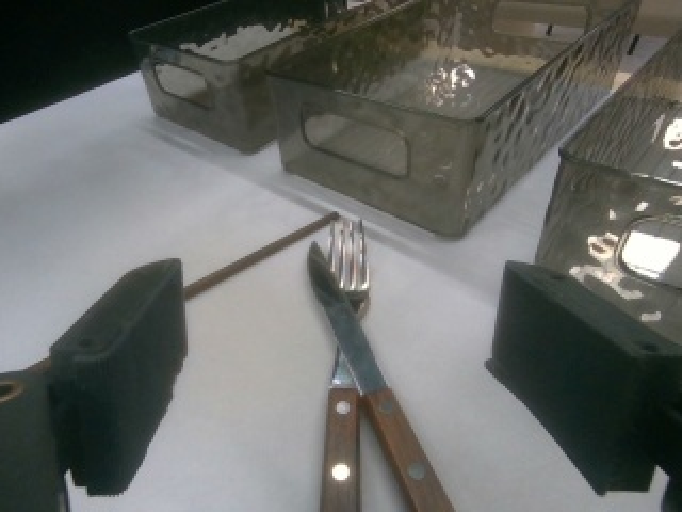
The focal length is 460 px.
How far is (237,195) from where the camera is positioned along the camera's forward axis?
33.4cm

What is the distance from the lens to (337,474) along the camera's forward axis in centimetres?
17.2

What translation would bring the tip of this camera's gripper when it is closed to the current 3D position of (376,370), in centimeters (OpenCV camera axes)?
(1.7, 4.4, 9.4)

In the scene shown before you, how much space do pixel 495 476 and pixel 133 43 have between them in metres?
0.425

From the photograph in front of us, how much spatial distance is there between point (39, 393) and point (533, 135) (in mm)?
310

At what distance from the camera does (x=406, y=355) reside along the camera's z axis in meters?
0.223

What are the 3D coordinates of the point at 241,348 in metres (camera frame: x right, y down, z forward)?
(-0.050, 0.047, 0.230)

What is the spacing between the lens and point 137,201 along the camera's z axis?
33.6cm

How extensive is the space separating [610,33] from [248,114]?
266 mm

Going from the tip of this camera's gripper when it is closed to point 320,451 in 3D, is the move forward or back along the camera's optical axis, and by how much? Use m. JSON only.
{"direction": "forward", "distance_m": 0.077}

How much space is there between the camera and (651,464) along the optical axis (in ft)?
0.243

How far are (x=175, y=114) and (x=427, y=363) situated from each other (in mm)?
333

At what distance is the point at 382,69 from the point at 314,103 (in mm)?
144

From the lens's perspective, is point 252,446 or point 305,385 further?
point 305,385

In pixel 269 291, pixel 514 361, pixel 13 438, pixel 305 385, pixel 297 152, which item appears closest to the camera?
pixel 13 438

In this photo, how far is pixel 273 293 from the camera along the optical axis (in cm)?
25.8

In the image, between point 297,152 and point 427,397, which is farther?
point 297,152

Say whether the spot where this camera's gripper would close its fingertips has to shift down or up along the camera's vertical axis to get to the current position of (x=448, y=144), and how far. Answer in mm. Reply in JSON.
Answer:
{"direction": "up", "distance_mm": 63}

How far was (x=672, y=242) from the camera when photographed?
0.196 meters

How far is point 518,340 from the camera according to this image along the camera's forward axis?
0.314 feet

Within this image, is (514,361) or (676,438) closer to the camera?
(676,438)

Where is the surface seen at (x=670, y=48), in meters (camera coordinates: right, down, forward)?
(0.196, -0.124, 0.295)

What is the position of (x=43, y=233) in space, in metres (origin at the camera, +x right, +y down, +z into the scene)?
(-0.213, -0.016, 0.312)

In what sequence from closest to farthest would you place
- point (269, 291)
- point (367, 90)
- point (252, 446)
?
point (252, 446), point (269, 291), point (367, 90)

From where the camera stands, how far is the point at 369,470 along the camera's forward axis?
183 millimetres

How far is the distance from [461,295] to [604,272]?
6.5cm

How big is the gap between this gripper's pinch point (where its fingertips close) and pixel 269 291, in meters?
0.152
